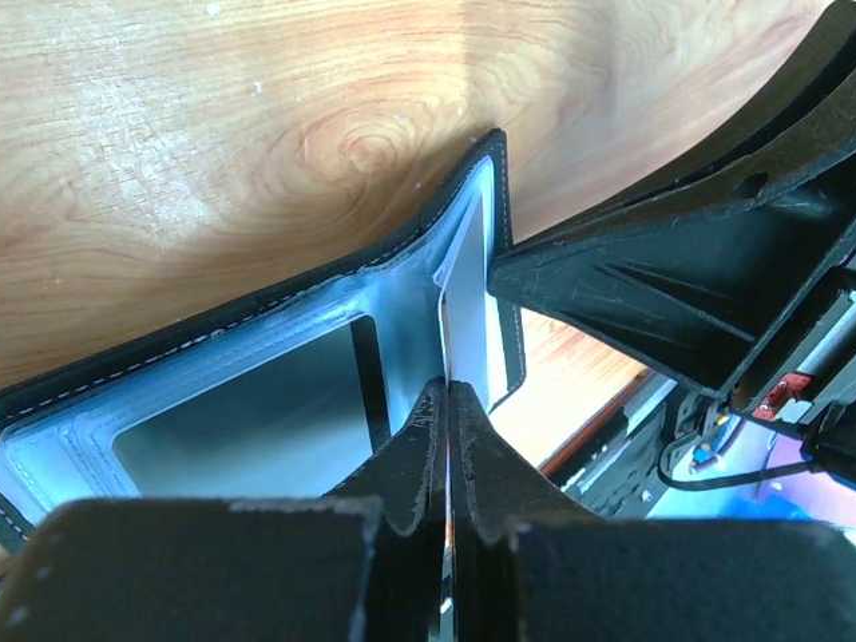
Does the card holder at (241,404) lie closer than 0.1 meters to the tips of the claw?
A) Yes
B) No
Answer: A
